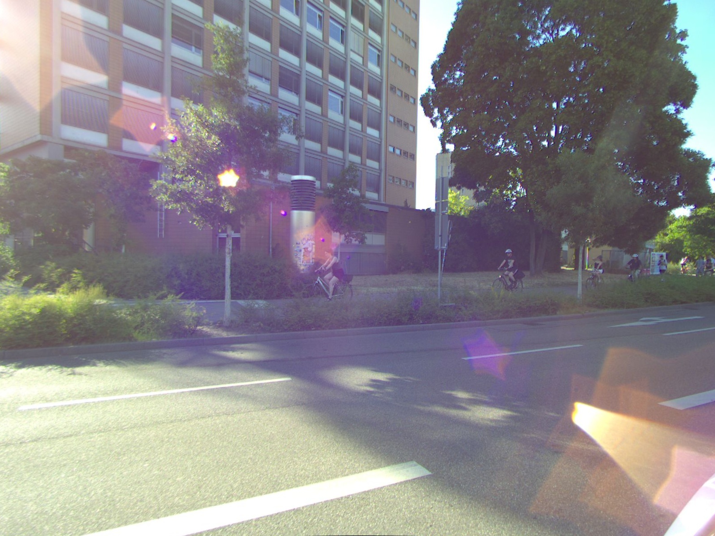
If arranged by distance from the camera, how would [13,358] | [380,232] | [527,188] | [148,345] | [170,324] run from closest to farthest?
[13,358] < [148,345] < [170,324] < [527,188] < [380,232]

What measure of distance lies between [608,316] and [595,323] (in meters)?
2.07

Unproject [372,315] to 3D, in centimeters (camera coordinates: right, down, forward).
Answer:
(37, 110, 1067)

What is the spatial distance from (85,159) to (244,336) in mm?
20919

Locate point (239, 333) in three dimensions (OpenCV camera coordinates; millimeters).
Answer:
(-2306, 1239, 8737)

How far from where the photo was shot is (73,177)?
2287 cm

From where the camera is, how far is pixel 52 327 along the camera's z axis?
7688 millimetres

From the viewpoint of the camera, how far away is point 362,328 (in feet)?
32.5

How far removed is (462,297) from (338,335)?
4.90 metres

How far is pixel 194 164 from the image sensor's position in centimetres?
882

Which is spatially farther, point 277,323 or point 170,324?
point 277,323

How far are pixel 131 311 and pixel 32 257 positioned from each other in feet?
59.3

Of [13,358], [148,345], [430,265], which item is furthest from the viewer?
[430,265]

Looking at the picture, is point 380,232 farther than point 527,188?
Yes

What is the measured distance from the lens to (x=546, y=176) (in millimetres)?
22451

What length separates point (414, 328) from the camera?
10.5 metres

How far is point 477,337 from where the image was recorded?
9.17 metres

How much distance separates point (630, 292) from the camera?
15.3m

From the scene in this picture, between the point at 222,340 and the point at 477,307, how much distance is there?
6.71 metres

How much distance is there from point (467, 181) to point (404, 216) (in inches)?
215

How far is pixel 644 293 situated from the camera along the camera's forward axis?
616 inches

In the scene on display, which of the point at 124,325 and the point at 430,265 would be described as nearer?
the point at 124,325

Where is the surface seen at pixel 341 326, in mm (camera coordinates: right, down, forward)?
(-341, 1249, 9836)
